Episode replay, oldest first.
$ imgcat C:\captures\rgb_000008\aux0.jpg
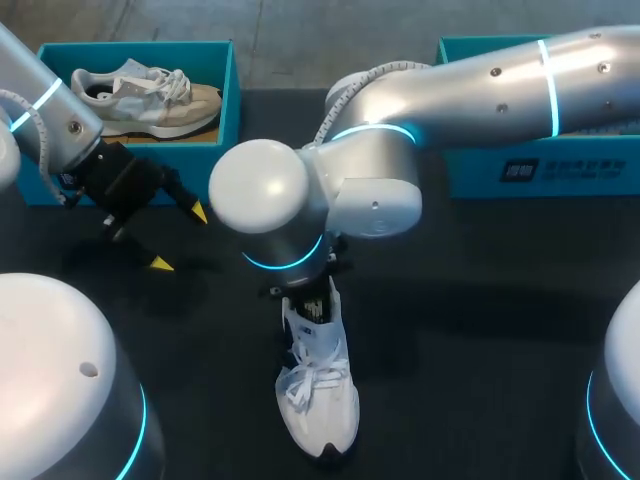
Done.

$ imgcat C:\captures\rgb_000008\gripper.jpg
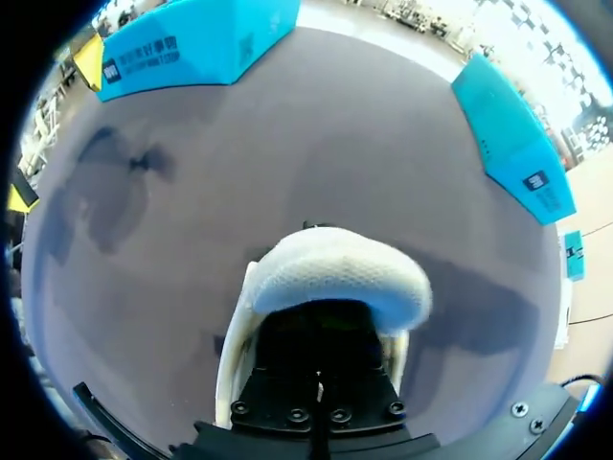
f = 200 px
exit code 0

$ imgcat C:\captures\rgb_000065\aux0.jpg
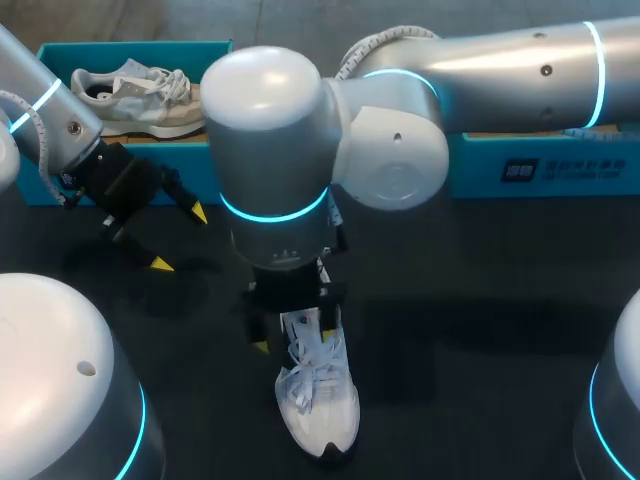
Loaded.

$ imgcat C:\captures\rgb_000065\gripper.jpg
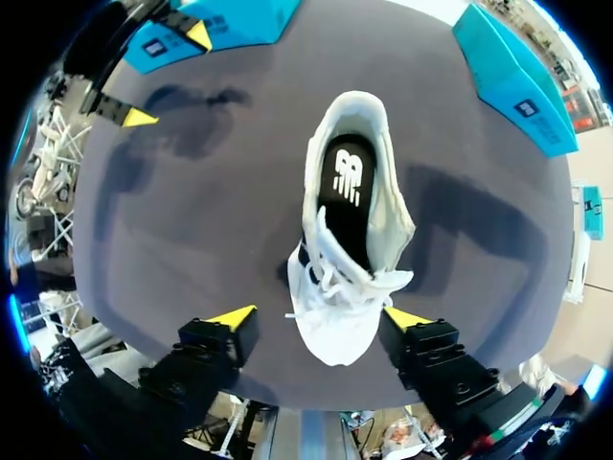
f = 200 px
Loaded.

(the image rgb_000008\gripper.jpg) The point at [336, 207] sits 173 mm from the camera.
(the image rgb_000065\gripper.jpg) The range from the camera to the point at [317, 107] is 239 mm.
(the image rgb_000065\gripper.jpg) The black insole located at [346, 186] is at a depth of 207 mm.
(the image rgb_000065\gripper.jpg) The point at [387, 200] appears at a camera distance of 163 mm.
